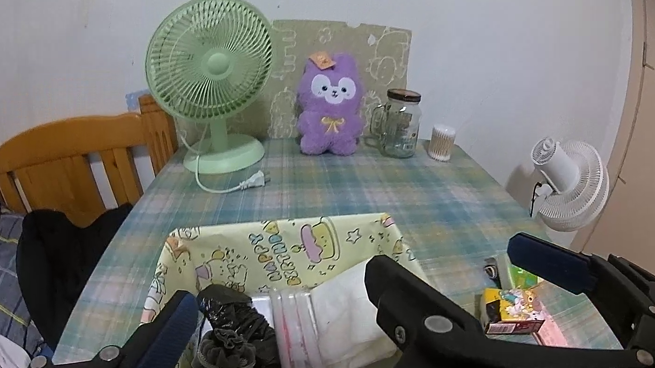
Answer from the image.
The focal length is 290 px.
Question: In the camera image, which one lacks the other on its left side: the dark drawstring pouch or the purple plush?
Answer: the dark drawstring pouch

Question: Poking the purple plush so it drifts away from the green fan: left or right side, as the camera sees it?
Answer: left

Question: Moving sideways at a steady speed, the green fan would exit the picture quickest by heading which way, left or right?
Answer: left

